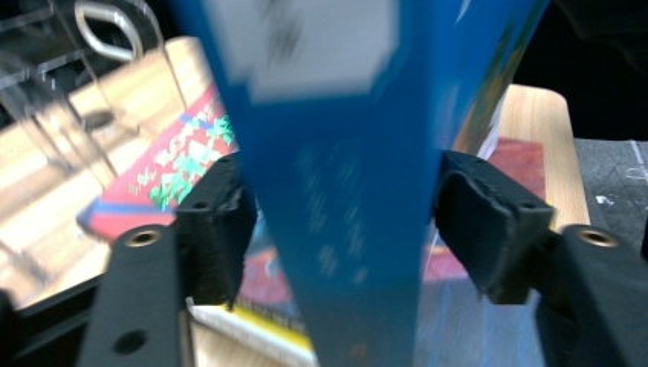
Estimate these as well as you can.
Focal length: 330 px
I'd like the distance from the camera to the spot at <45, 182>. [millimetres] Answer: ~316 mm
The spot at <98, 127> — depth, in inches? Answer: ~15.0 in
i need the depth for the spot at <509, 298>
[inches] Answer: ~3.0 in
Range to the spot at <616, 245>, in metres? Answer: ~0.063 m
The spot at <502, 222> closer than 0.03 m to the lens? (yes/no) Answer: No
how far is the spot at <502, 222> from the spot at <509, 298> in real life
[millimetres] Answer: ~19 mm
